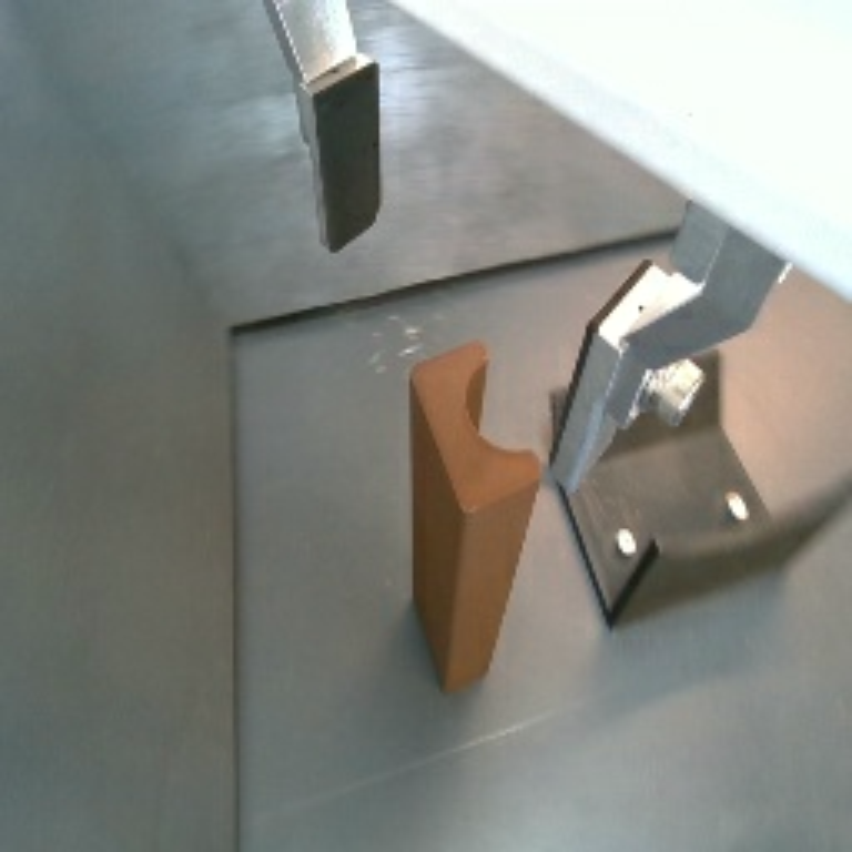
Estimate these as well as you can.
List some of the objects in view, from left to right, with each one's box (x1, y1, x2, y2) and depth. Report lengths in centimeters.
brown wooden block: [409, 343, 539, 692], 16.1 cm
black metal bracket: [559, 353, 849, 626], 32.2 cm

